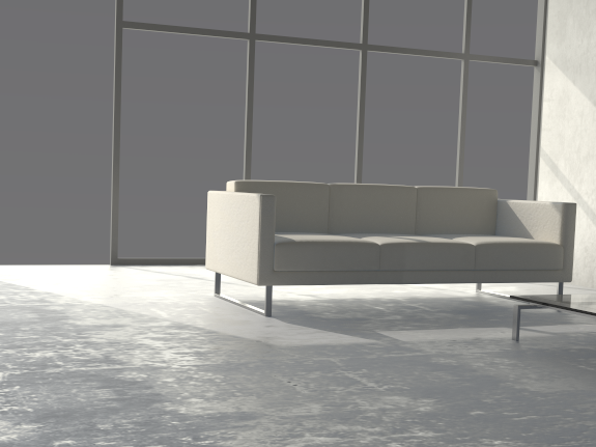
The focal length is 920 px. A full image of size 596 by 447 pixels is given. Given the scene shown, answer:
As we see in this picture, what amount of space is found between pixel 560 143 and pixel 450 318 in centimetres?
259

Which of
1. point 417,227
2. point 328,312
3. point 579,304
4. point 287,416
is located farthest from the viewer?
point 417,227

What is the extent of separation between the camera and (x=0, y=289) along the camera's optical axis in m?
5.05

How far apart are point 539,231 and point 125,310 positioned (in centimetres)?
240

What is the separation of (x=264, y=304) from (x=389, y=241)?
74cm

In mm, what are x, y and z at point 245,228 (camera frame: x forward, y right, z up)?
(4562, -263, -27)

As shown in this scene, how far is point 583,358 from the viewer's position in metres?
3.67

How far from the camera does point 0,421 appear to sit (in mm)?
2373

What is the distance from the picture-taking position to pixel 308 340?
3.81 meters

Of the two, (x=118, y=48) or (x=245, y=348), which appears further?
(x=118, y=48)

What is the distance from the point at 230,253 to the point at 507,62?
414 centimetres

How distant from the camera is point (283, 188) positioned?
5066mm

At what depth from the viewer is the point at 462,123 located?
7820 millimetres

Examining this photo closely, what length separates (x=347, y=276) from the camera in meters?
4.59

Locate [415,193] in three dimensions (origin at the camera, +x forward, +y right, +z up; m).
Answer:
(5.42, 0.68, 0.17)

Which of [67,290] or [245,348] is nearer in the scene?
[245,348]

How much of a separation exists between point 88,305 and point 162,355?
4.38 ft

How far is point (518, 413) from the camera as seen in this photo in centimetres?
272

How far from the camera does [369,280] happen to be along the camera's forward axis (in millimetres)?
4645

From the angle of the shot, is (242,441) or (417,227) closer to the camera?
(242,441)

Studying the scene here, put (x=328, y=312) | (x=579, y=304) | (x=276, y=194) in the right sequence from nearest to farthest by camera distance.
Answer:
(x=579, y=304) → (x=328, y=312) → (x=276, y=194)

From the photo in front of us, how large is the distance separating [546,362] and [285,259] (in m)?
1.39

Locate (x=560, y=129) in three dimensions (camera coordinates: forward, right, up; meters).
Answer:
(6.71, 1.88, 0.67)
